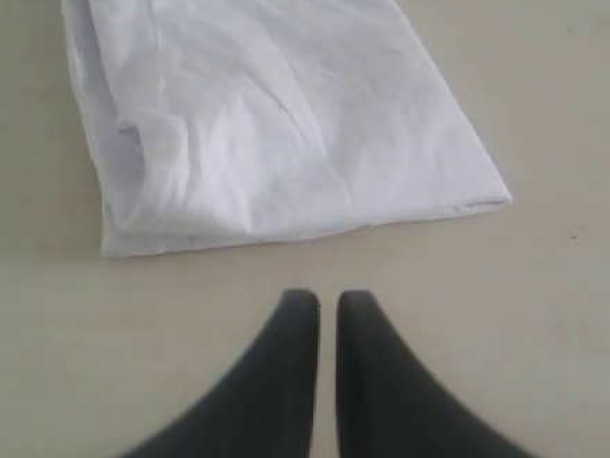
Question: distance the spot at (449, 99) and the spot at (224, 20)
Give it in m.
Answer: 0.143 meters

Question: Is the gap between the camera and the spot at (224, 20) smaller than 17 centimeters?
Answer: No

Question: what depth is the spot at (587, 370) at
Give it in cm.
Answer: 35.6 centimeters

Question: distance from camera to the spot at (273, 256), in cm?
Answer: 35.3 centimeters

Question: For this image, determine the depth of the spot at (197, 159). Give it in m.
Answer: 0.307 meters

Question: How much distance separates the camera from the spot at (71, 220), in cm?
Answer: 34.0 centimeters

